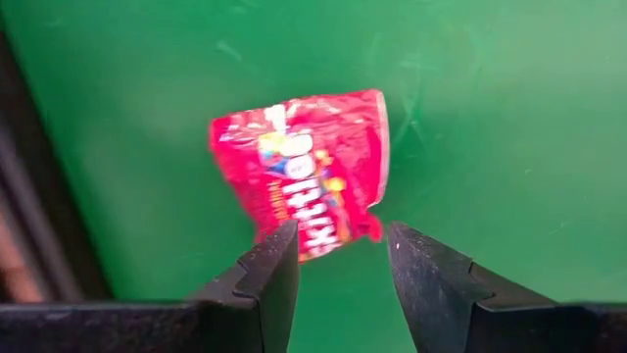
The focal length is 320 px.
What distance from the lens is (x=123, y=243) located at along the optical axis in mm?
163

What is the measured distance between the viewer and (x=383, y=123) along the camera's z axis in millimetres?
127

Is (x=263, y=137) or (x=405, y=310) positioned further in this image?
(x=263, y=137)

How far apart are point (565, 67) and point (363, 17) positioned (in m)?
0.089

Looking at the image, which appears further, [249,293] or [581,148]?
[581,148]

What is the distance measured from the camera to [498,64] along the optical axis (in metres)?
0.133

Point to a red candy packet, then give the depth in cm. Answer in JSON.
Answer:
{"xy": [305, 168], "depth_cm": 12.8}

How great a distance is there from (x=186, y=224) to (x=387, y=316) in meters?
0.120

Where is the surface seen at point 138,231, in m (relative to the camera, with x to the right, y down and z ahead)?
(-0.091, 0.026, 0.161)

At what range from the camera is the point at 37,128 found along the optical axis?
142 millimetres

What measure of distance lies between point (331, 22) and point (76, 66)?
110mm

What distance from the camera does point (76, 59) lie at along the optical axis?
0.437 ft

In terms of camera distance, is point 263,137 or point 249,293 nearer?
point 249,293

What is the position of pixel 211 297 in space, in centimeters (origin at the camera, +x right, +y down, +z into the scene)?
(-1.9, 2.2, 5.8)

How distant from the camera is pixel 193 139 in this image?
144 millimetres

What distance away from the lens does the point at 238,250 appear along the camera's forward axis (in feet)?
0.536

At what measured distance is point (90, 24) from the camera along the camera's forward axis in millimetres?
128

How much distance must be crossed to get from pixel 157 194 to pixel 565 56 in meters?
0.193
